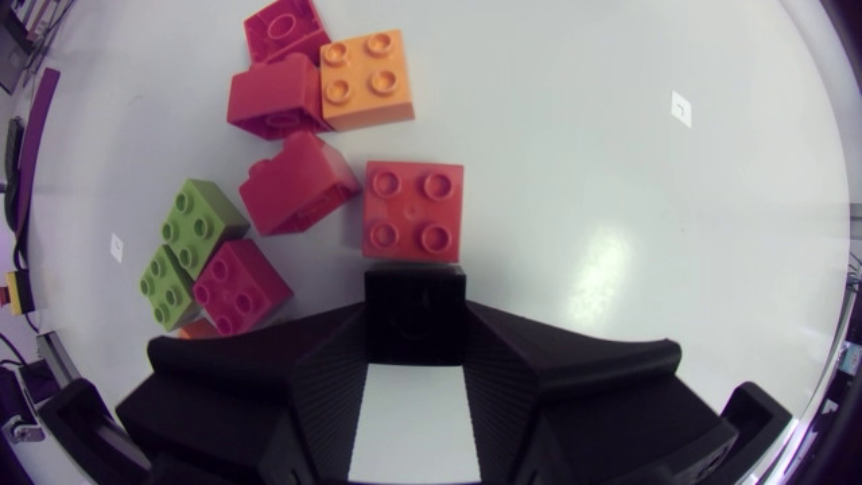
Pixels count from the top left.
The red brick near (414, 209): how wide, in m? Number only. 0.031
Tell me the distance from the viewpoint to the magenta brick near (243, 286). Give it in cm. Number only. 10.1
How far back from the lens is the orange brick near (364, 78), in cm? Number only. 9.6
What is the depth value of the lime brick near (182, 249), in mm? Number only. 102
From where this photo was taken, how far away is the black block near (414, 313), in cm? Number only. 9.1
